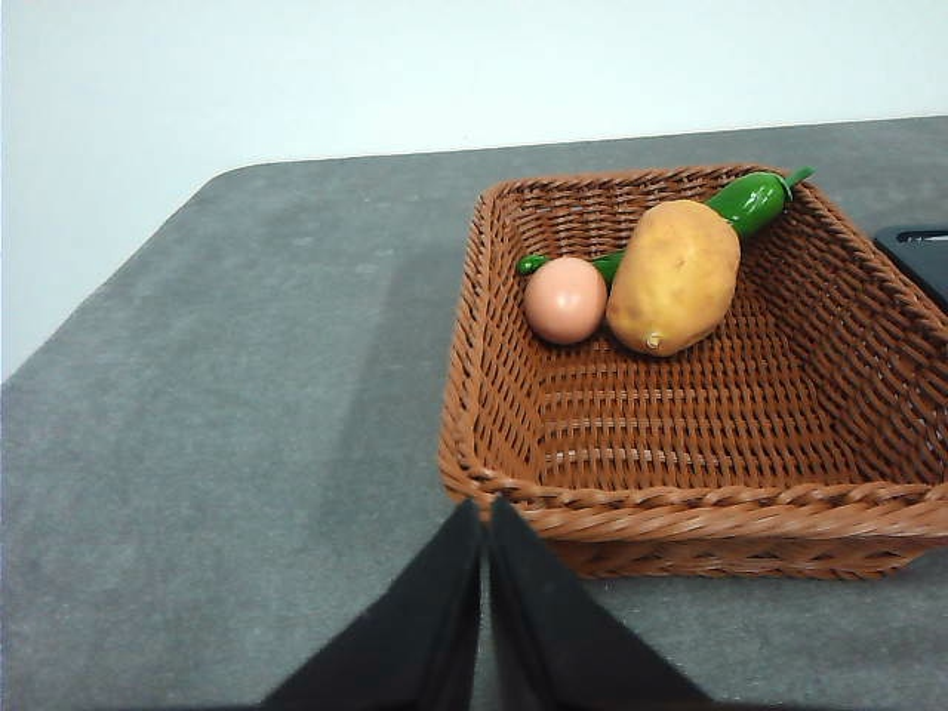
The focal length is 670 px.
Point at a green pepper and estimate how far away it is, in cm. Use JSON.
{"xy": [750, 197], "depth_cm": 37.9}
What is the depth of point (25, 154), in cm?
69.8
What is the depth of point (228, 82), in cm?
66.7
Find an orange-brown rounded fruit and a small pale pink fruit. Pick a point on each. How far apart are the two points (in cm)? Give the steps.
Orange-brown rounded fruit: at (674, 276), depth ≈ 30.8 cm
Small pale pink fruit: at (566, 301), depth ≈ 33.5 cm
Offset in the image plane ≈ 4.7 cm
Depth offset = 33.5 − 30.8 = 2.7 cm
Distance = √(offset in the image plane² + depth offset²) = √(4.7² + 2.7²) = 5.4 cm
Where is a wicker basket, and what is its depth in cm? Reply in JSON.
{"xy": [504, 445], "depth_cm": 26.2}
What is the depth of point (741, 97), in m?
0.681
